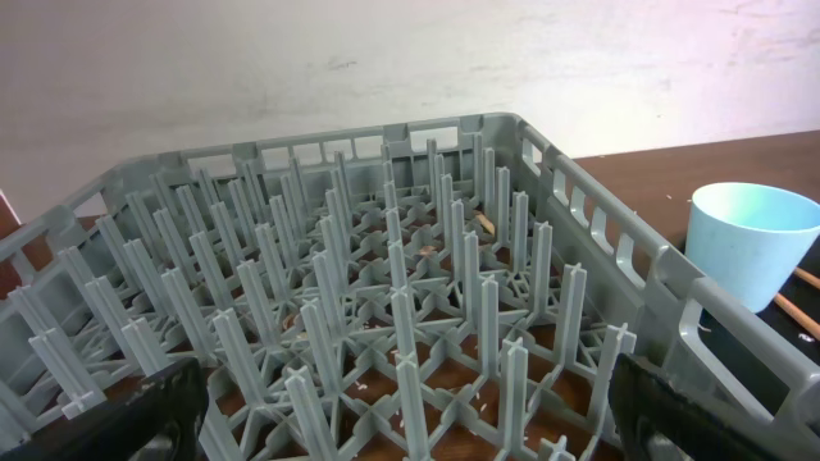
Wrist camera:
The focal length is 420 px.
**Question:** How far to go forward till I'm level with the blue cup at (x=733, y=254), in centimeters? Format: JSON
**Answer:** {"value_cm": 18.4}

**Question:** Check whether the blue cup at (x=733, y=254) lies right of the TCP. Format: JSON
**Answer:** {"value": true}

